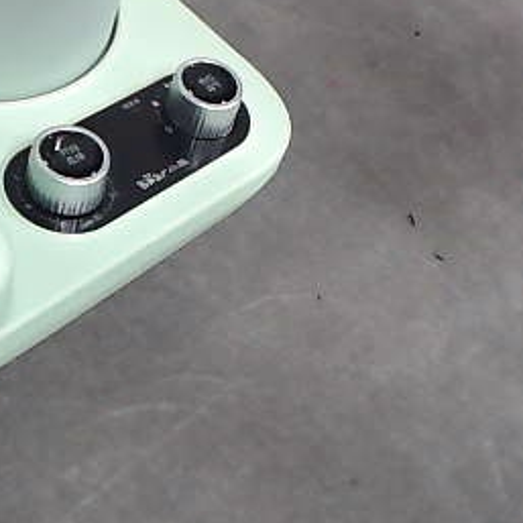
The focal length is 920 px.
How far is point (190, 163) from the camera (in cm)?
41.3
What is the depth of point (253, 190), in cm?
43.1
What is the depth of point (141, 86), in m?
0.432
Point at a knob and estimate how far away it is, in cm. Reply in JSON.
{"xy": [206, 94], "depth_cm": 41.9}
